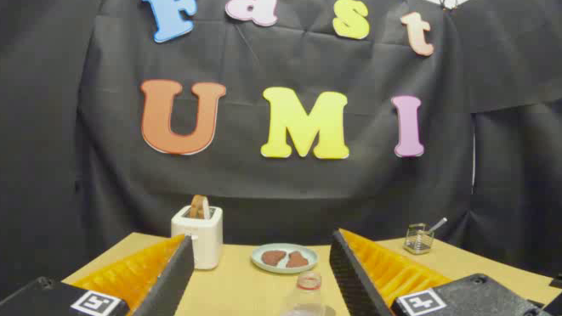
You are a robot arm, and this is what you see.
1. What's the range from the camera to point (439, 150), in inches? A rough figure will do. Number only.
47
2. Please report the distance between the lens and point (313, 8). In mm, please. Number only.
1140
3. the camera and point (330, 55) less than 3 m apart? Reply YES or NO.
YES
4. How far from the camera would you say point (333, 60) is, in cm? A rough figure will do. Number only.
114
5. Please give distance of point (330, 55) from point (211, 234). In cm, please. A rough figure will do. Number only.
96
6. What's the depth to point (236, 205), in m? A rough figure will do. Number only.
0.98
